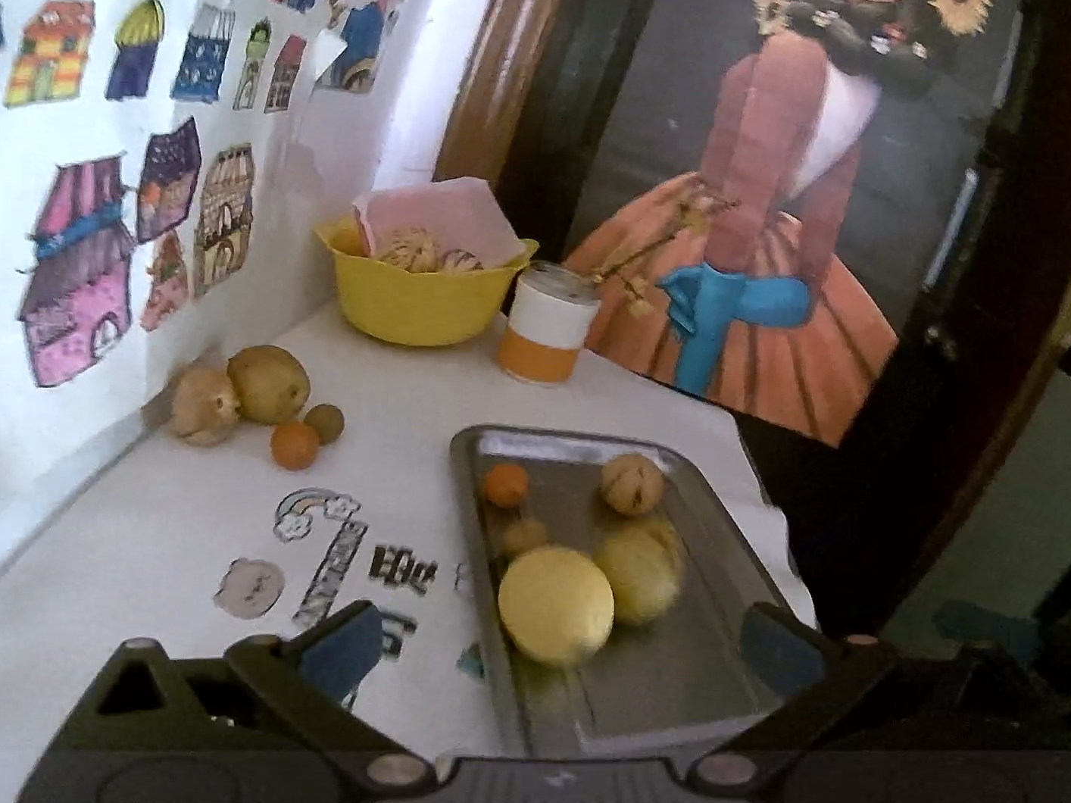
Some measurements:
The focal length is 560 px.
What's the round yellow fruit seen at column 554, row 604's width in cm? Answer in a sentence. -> I'd put it at 5.5 cm.
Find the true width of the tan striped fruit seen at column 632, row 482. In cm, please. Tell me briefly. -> Looks like 4.7 cm.
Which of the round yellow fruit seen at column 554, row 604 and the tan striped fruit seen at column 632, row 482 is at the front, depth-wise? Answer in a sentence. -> The round yellow fruit is the nearer one.
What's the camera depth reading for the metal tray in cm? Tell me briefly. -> Depth: 40.2 cm.
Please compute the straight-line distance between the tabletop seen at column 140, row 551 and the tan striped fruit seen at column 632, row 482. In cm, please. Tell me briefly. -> Roughly 31.5 cm.
